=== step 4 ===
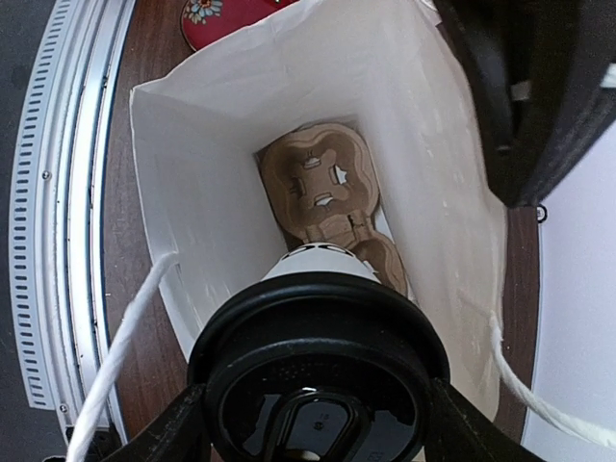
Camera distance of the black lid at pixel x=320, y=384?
It's about 0.079 metres away.
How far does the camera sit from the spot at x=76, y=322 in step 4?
I'd say 0.288 metres.
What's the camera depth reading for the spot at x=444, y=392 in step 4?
It's 0.078 metres away.
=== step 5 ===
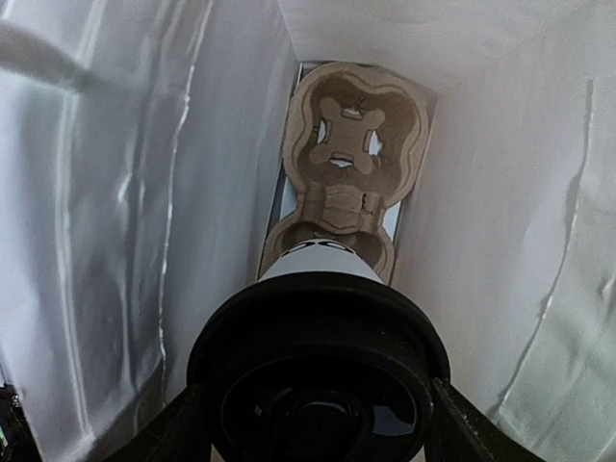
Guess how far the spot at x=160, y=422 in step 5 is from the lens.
I'd estimate 0.067 metres.
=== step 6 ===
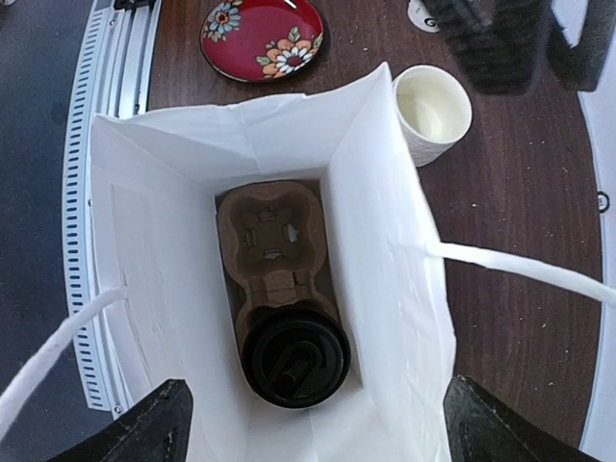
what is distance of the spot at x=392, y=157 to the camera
0.128 metres.
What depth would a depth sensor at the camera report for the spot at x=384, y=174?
Somewhere near 0.141 metres.
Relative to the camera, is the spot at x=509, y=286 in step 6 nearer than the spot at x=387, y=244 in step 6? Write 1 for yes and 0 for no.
0
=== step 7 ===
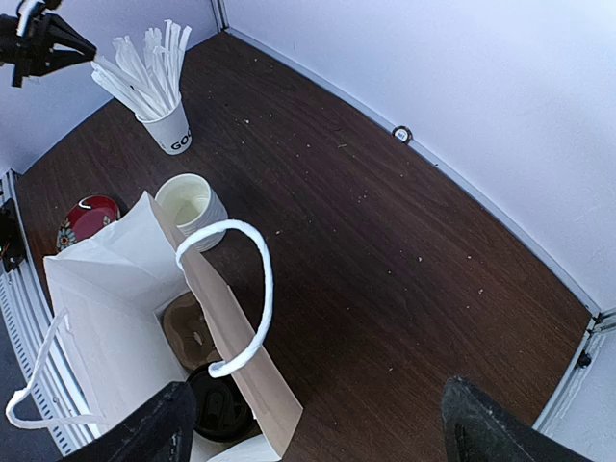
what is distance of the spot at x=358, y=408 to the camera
About 0.395 metres.
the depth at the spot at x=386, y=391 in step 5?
Somewhere near 0.078 metres.
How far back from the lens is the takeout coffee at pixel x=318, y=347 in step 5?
The takeout coffee at pixel x=318, y=347 in step 5 sits about 0.073 metres away.
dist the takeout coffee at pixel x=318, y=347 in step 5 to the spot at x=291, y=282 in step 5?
roughly 0.021 metres
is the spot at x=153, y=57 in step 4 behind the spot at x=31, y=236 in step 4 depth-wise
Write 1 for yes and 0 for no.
1
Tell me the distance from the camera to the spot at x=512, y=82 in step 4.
The depth is 0.074 metres.
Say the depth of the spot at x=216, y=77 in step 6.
The depth is 0.370 metres.
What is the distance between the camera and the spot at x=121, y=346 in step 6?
I'd say 0.105 metres.
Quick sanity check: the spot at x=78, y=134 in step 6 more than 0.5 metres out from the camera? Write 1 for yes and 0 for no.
0
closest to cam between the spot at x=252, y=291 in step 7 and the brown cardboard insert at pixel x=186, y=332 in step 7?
The closer one is the brown cardboard insert at pixel x=186, y=332 in step 7.
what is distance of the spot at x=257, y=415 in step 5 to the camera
Approximately 0.080 metres.
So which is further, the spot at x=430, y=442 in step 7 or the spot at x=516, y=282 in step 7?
The spot at x=516, y=282 in step 7 is deeper.
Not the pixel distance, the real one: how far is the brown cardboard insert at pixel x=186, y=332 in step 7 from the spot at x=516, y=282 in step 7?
My estimate is 0.514 metres.
